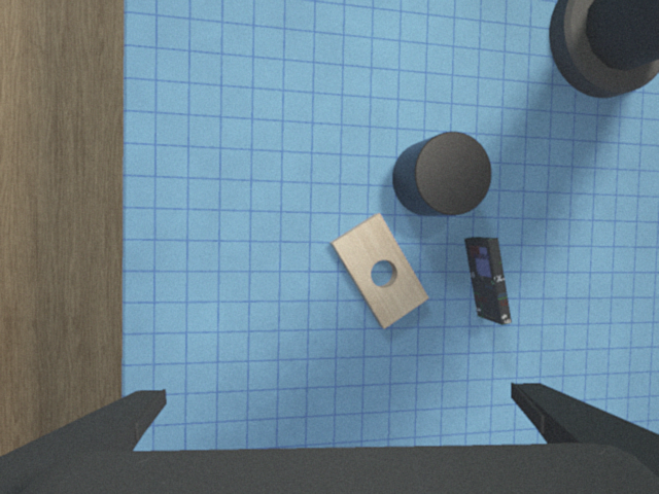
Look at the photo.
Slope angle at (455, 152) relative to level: 0°
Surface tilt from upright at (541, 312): 90°
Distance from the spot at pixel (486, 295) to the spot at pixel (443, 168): 9.7 centimetres
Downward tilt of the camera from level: 77°
